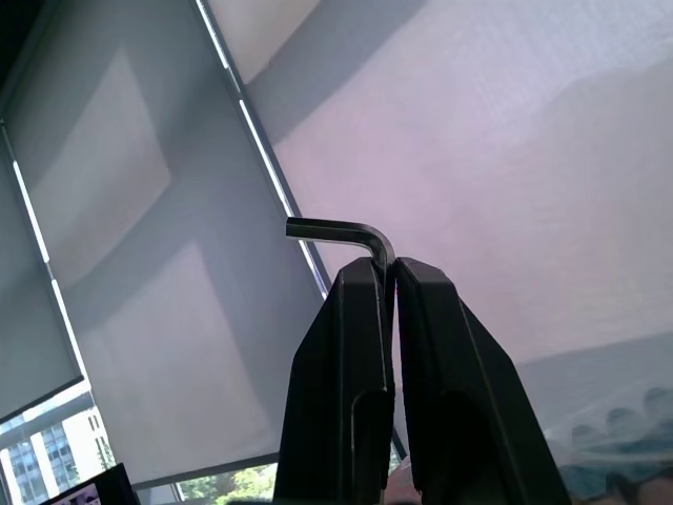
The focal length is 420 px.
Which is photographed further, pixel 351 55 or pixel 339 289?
pixel 351 55

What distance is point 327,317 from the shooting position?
76 mm

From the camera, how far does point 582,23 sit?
20.36 inches

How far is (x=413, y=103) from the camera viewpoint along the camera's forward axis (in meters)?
0.666

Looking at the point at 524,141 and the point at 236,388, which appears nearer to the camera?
the point at 524,141

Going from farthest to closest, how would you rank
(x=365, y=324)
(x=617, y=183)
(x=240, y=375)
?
(x=240, y=375) > (x=617, y=183) > (x=365, y=324)

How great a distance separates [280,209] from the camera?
2.697 ft

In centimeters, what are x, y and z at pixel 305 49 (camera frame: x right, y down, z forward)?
(-4.8, -36.5, 74.7)

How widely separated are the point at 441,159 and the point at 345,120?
0.190 metres

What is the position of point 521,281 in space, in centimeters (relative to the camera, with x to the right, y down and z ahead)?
(27.8, 4.2, 61.3)

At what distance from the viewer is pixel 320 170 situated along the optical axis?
2.538 feet

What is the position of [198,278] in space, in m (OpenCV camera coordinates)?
(-0.313, 0.059, 0.972)

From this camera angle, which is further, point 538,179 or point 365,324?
point 538,179

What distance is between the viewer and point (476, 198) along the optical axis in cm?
63.0

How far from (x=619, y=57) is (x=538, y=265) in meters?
0.278

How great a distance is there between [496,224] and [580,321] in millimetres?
175

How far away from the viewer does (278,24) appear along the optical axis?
77.5 centimetres

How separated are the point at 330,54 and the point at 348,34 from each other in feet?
0.146

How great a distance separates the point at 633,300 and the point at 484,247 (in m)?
0.200

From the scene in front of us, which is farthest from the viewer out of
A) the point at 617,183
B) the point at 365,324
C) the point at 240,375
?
the point at 240,375

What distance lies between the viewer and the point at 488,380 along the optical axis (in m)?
0.064

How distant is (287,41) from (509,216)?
1.658ft

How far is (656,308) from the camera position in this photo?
1.721ft
